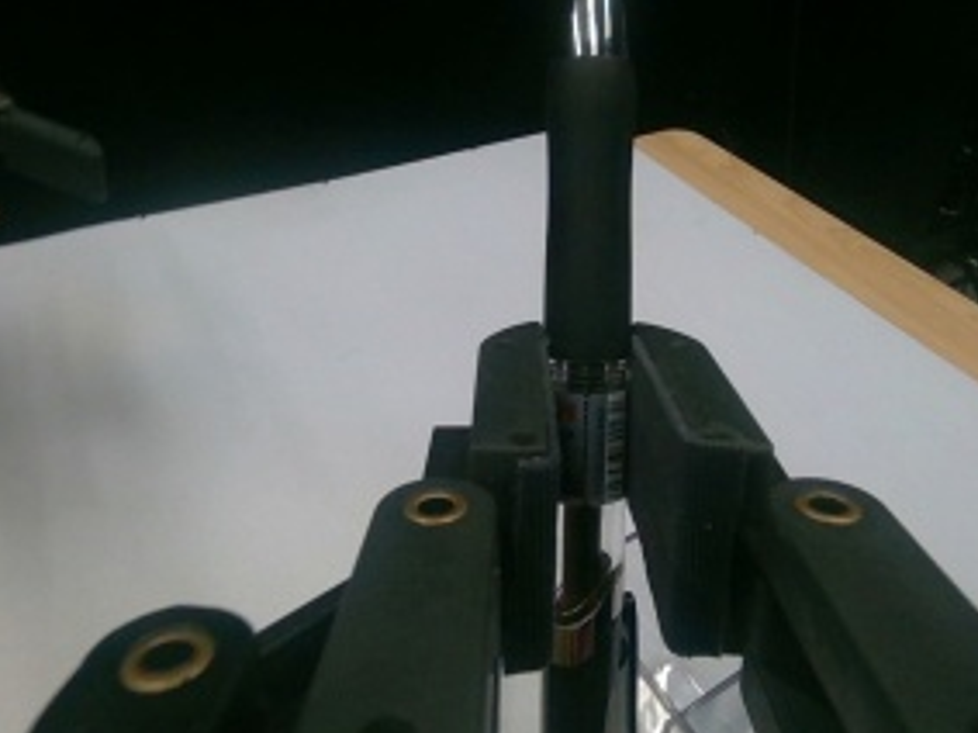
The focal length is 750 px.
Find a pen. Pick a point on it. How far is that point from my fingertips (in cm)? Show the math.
Where the fingertips would meet: at (564, 382), depth ≈ 11.2 cm
Pen: at (592, 81), depth ≈ 9.9 cm
Forward = object depth − fingertip depth = 9.9 − 11.2 = -1.3 cm
Right of the fingertips ≈ 0.3 cm
Down from the fingertips ≈ -4.1 cm
Total distance = √(forward² + right² + down²) = √((-1.3)² + 0.3² + (-4.1)²) = 4.3 cm
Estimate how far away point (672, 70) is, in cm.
134.8
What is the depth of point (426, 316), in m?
0.444
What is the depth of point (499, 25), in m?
1.090
